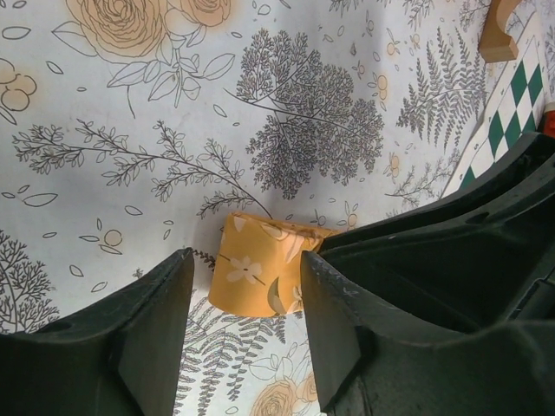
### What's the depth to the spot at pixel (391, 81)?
Around 10.6 in

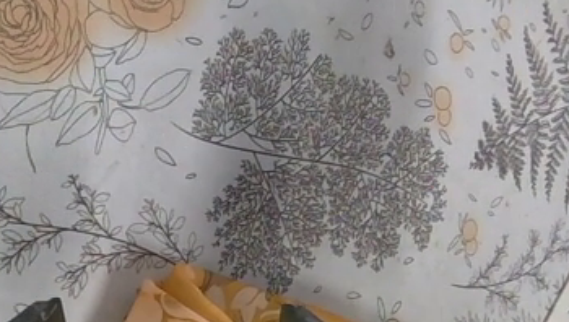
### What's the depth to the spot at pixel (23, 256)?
Around 7.2 in

